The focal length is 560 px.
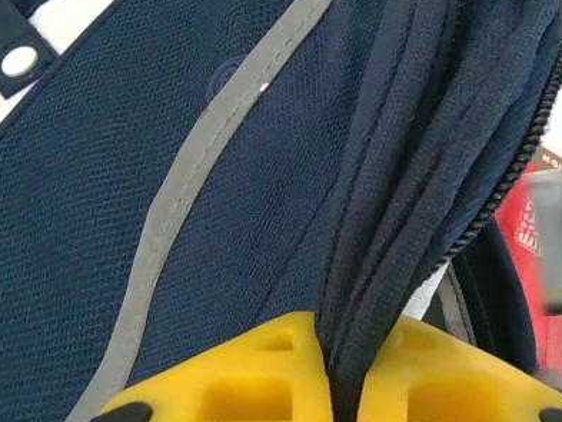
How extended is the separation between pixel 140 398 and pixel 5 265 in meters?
0.130

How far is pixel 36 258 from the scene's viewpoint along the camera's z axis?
0.177m

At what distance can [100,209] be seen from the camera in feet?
0.554

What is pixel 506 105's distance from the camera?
0.223 ft

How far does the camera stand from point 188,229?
151mm

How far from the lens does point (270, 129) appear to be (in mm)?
138

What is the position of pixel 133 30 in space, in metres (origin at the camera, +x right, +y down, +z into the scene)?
(-0.045, -0.055, 0.173)

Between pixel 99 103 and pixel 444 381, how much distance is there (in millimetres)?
140

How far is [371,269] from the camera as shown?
0.072m

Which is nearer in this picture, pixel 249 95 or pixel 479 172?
pixel 479 172

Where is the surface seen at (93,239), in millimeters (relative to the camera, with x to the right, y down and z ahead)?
(-54, 8, 169)

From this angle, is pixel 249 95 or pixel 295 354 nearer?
pixel 295 354

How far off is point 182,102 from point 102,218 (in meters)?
0.041

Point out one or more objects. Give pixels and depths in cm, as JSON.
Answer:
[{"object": "bag", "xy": [97, 232], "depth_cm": 16.9}]

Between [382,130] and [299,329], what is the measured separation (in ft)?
0.106

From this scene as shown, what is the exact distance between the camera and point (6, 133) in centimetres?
18.5

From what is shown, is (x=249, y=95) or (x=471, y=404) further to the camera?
(x=249, y=95)

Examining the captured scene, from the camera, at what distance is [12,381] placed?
17.2 centimetres
